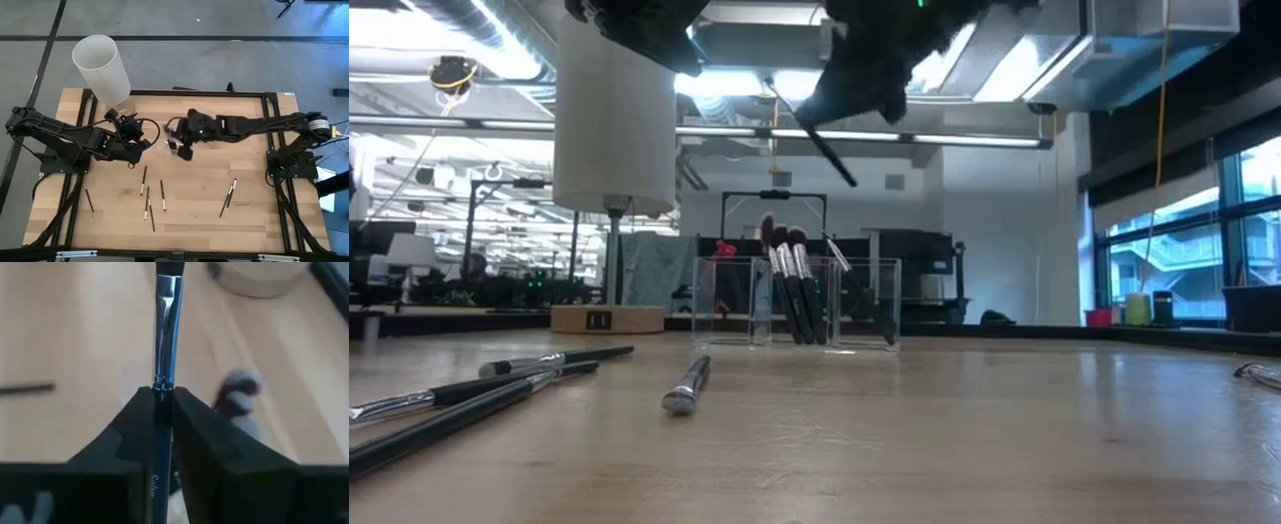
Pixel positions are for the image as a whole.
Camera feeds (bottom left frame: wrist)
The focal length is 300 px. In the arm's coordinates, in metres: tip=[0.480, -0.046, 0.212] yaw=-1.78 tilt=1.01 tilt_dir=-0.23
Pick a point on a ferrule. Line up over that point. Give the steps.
Ferrule: at (160, 385)
Where the gripper would land: (139, 516)
Offset right in the picture ≈ -0.003 m
Offset up in the picture ≈ 0.003 m
Picture right, in the arm's axes = (cos(yaw), sin(yaw)) = (cos(-1.78), sin(-1.78)) = (-0.208, -0.978)
Picture up, in the arm's axes = (-sin(yaw), cos(yaw)) = (0.978, -0.208)
Move = offset right × picture right + offset up × picture up = -0.003 × (-0.208, -0.978) + 0.003 × (0.978, -0.208) = (0.004, 0.002) m
Goal = tip + move = (0.480, -0.046) + (0.004, 0.002) = (0.484, -0.044) m
Length of the move = √(0.004² + 0.002²) = 0.004 m
Lined up before the move (within 0.02 m)? 0.004 < 0.02, so yes
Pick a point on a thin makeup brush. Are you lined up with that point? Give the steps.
Thin makeup brush: at (166, 309)
Where the gripper would land: (139, 516)
Offset right in the picture ≈ -0.001 m
Offset up in the picture ≈ 0.025 m
Picture right, in the arm's axes = (cos(yaw), sin(yaw)) = (cos(-1.78), sin(-1.78)) = (-0.208, -0.978)
Picture up, in the arm's axes = (-sin(yaw), cos(yaw)) = (0.978, -0.208)
Move = offset right × picture right + offset up × picture up = -0.001 × (-0.208, -0.978) + 0.025 × (0.978, -0.208) = (0.025, -0.004) m
Goal = tip + move = (0.480, -0.046) + (0.025, -0.004) = (0.505, -0.050) m
Length of the move = √(0.025² + (-0.004)²) = 0.025 m
Lined up (within 0.02 m)? 0.025 ≥ 0.02, so no
